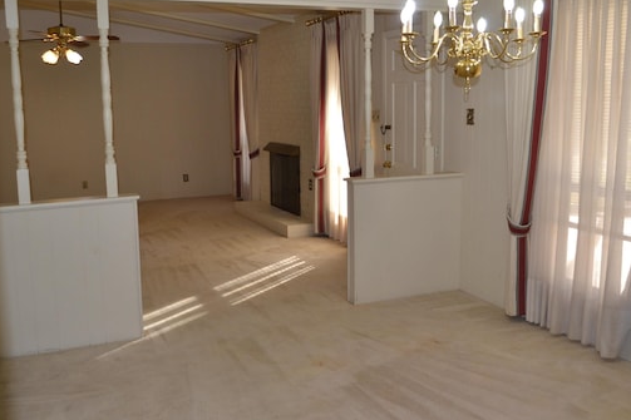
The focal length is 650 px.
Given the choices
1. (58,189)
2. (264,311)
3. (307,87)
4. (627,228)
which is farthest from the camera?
(58,189)

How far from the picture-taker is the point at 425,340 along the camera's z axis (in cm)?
437

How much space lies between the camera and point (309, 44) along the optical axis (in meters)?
7.52

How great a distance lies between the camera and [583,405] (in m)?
3.41

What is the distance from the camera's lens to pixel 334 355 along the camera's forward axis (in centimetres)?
413

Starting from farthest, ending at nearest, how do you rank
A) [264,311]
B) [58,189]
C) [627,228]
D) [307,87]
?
[58,189], [307,87], [264,311], [627,228]

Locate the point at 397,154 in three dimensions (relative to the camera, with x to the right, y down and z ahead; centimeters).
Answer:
(78, -53, 621)

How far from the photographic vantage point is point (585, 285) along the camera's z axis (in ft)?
13.6

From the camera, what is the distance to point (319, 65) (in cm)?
717

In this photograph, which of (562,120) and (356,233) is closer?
(562,120)

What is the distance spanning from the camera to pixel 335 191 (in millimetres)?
7361

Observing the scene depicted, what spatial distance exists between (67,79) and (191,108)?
1.95 meters

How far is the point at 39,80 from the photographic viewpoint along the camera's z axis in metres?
9.35

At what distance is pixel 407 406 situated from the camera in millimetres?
3428

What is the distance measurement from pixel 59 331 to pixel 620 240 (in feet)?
11.8

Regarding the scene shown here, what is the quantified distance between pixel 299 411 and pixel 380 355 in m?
0.89

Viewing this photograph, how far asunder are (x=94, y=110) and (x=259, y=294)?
18.5 ft

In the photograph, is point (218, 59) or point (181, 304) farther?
point (218, 59)

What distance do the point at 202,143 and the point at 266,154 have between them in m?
2.04

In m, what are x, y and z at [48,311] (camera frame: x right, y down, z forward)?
(-1.77, 0.67, 4.28)

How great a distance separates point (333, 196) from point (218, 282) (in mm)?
2108

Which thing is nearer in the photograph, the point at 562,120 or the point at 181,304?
the point at 562,120

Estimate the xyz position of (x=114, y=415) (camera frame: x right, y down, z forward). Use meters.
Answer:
(-1.06, 1.08, 3.41)
